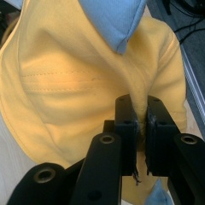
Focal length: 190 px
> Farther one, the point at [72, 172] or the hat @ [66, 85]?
The hat @ [66, 85]
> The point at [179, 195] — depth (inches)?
2.6 in
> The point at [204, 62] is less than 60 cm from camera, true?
Nope
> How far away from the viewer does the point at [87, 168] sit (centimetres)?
5.9 cm
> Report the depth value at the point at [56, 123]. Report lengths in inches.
5.9 in
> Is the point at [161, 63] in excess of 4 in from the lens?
Yep
